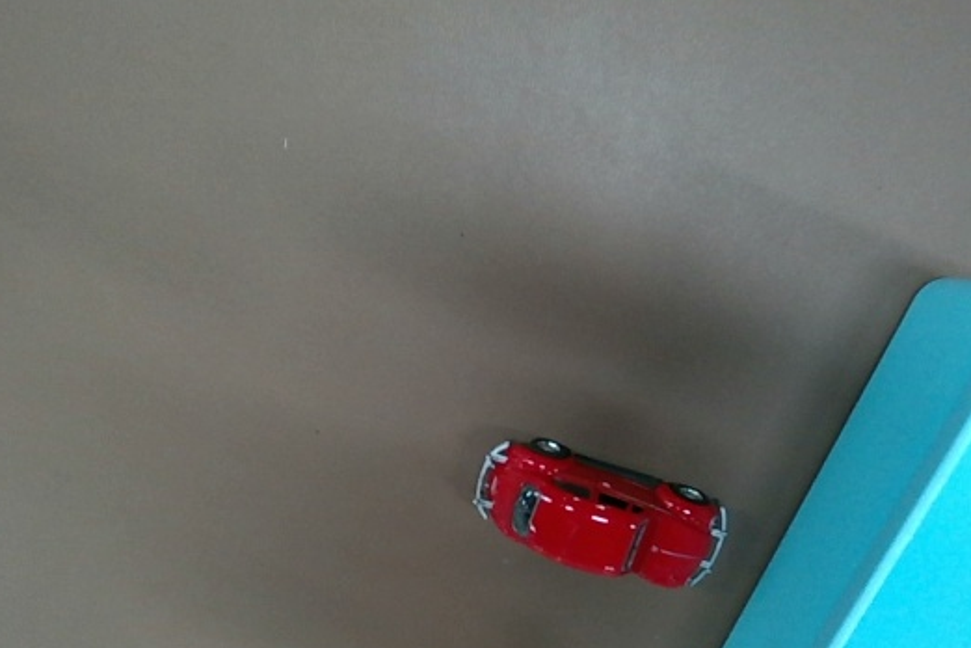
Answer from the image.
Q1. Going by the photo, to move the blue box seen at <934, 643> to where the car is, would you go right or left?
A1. left

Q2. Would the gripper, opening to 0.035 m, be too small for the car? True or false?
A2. true

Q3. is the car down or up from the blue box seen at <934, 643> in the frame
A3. up

